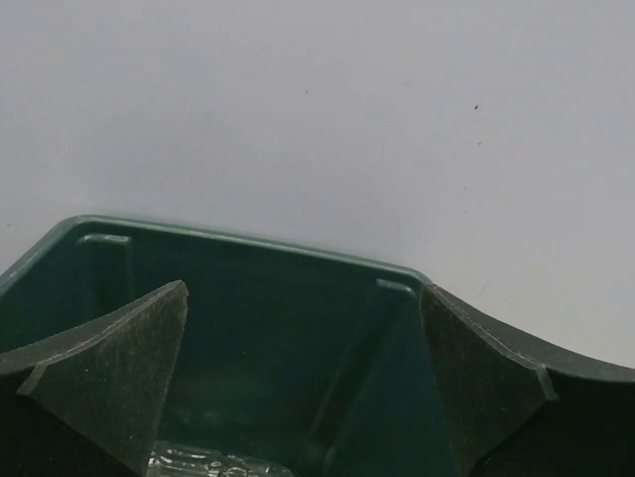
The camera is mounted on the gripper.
Q1. Which object, the surface at (x=92, y=349) or the surface at (x=246, y=418), has more distance to the camera?
A1. the surface at (x=246, y=418)

Q2. Find the depth of the surface at (x=46, y=453). I need it in cm.
A2. 7.4cm

Q3. distance camera the surface at (x=265, y=261)
I need it in cm.
A3. 33.5cm

Q4. Would you say the surface at (x=345, y=229) sits under 20cm away from the camera?
A4. nope

Q5. Guess how far the surface at (x=592, y=250) is from the lens. I need it in cm.
A5. 37.7cm

